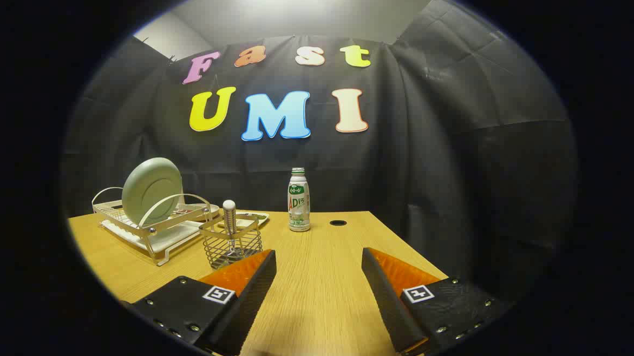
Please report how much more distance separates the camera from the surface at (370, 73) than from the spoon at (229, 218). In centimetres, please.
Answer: 63.5
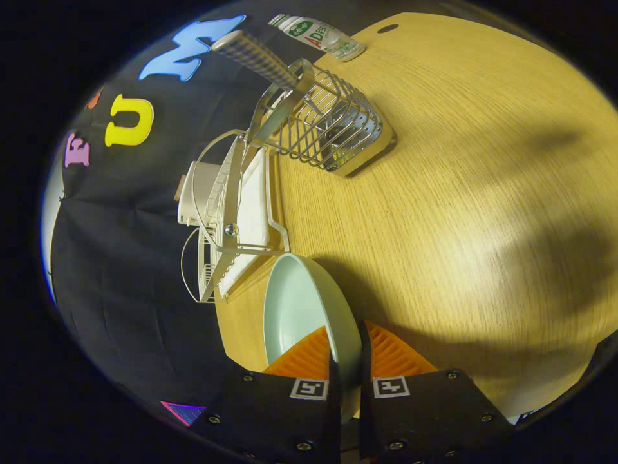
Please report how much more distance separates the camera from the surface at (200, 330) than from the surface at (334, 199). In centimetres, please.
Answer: 63.7
